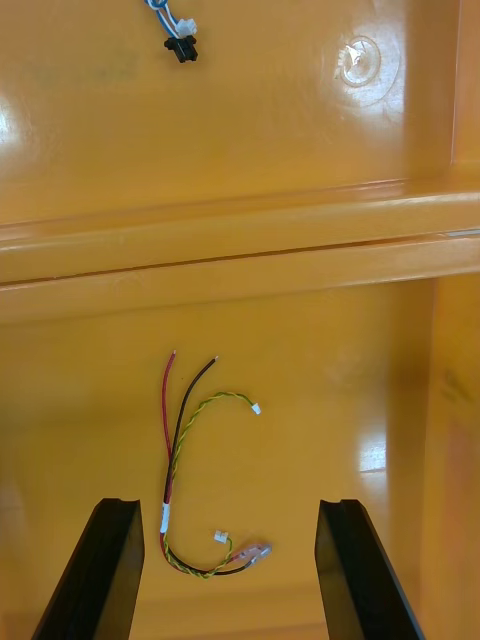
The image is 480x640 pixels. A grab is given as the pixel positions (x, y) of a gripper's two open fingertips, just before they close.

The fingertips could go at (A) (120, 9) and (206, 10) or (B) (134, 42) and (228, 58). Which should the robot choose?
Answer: B

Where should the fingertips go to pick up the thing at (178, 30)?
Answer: [[141, 54], [222, 34]]

